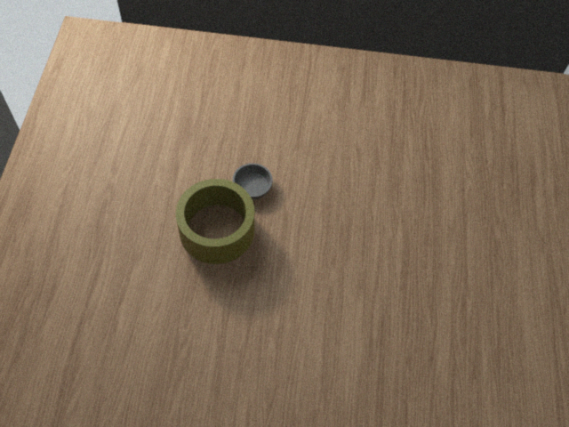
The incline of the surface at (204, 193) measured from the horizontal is 90 degrees.
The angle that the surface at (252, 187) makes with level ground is 0 degrees.
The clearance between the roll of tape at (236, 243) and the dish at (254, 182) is 0.7 centimeters.
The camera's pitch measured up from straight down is 30 degrees.
